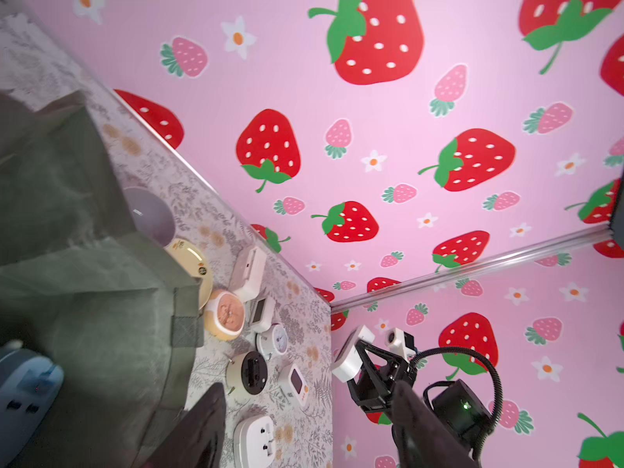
The extra depth of pixel (553, 137) over pixel (399, 350) is sixteen centimetres.
The actual distance between pixel (332, 126) and pixel (553, 137) is close to fifty centimetres.
Seen from the camera, pixel (323, 83) lies at a depth of fifty-two centimetres.
